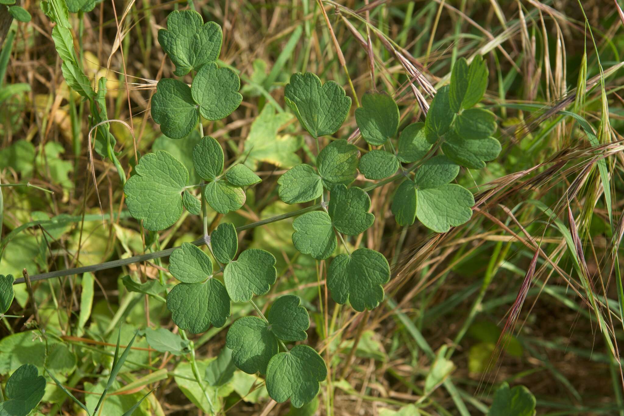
the rounded green leaflet at x=157, y=190 span across (m) ... 0.03
the rounded green leaflet at x=157, y=190 observed depth (m) ... 0.24
